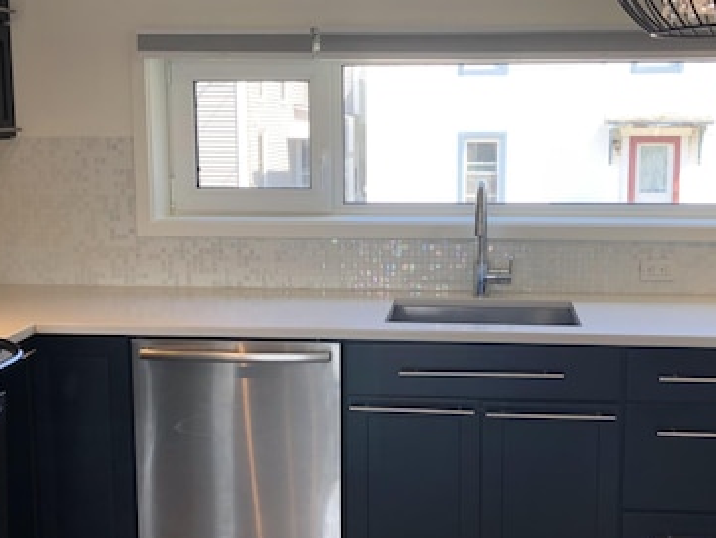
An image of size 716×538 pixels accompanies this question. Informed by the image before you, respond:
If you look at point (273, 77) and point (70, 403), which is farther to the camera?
point (273, 77)

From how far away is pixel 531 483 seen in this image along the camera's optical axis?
2883mm

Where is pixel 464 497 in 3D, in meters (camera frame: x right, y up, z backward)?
(0.30, -0.65, -2.91)

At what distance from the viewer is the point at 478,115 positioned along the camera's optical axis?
3.53 m

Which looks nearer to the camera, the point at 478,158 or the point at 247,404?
the point at 247,404

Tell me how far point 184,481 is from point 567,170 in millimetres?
1628

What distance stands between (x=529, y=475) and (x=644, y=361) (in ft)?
1.48

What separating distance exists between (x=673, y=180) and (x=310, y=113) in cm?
125

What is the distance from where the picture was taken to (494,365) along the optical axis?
2.86 metres

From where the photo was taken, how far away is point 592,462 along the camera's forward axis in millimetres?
2855

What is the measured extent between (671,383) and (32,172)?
2197 millimetres

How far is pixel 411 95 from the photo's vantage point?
3.56m

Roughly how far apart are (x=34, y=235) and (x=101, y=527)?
108 centimetres

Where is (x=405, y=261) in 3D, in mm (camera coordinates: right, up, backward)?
(159, 26, -3460)

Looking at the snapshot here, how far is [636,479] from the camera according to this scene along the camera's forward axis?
285 centimetres

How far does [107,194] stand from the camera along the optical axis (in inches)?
139

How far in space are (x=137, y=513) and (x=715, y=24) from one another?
7.41ft

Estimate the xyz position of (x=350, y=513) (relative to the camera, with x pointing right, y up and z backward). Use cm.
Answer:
(-2, -70, -296)

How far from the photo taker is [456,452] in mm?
2900

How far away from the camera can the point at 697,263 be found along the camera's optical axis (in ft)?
11.0

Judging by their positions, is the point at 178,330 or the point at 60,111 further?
the point at 60,111
